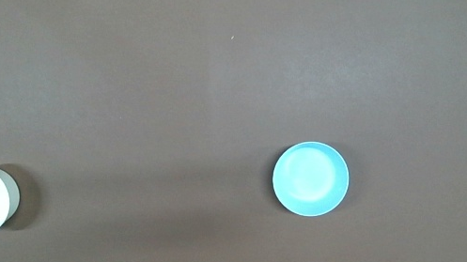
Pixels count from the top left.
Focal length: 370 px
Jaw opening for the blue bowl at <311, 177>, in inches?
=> 4.7 in
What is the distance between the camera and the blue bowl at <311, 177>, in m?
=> 0.612 m
